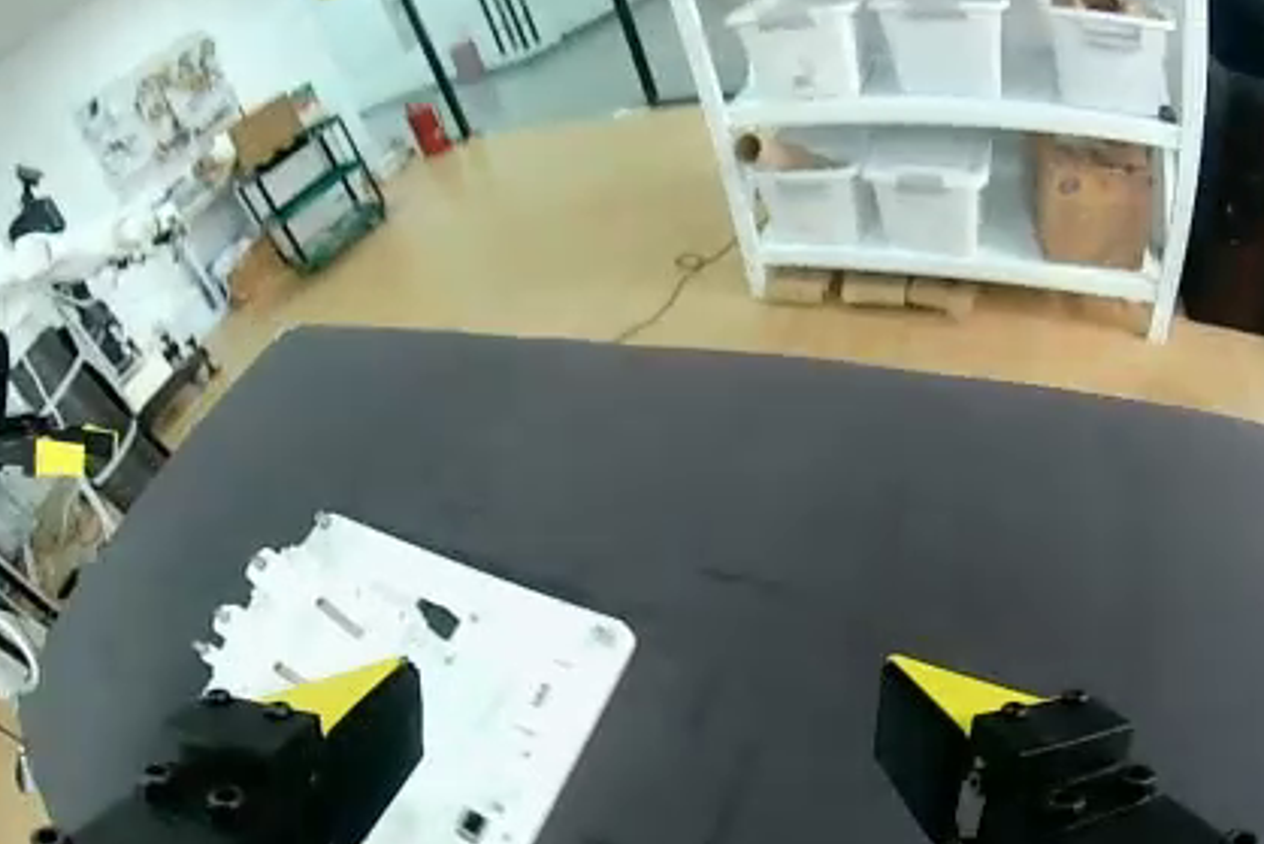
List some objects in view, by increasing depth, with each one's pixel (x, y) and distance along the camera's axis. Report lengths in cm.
cardboard box: [1093, 201], 107.2 cm
white plastic bin: [926, 186], 123.3 cm
white storage shelf: [1008, 255], 127.5 cm
white plastic bin: [820, 204], 139.8 cm
cardboard box: [279, 122], 229.4 cm
cardboard box: [261, 270], 280.5 cm

